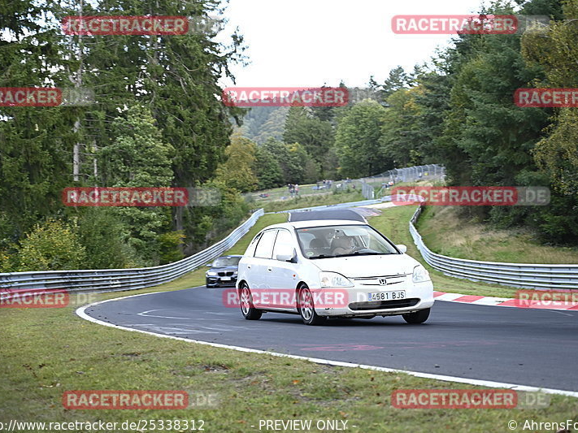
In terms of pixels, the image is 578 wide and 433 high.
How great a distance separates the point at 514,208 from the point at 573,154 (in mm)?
17212

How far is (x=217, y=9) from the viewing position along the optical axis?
65.1 metres

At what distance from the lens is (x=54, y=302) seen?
23.3 m

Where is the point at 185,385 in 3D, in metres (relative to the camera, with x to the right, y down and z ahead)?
(-0.95, 1.55, 7.03)

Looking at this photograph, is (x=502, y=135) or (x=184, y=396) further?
(x=502, y=135)

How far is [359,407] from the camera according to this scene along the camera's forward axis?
18.9ft

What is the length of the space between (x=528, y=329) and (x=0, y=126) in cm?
3011

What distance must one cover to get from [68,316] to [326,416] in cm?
1191

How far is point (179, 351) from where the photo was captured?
932 centimetres

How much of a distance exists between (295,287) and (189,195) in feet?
158

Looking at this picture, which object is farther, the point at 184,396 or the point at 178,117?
the point at 178,117

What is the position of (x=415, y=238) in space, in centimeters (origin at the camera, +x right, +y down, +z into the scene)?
(851, 147, 5119)

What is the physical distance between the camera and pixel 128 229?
51.1 m

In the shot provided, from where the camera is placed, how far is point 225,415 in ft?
18.9

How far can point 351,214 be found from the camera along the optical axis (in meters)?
70.3

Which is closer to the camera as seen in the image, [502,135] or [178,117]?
[502,135]

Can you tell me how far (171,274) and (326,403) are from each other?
1502 inches

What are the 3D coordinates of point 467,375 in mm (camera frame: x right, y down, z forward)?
(1595, 1421, 6800)

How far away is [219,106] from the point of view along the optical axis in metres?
60.7

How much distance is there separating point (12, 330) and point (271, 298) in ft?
14.8

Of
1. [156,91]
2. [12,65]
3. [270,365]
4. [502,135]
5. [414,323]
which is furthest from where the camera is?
[156,91]

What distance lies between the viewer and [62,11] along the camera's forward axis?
150 feet

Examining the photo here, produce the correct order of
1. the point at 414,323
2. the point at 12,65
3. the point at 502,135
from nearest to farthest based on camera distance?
1. the point at 414,323
2. the point at 12,65
3. the point at 502,135
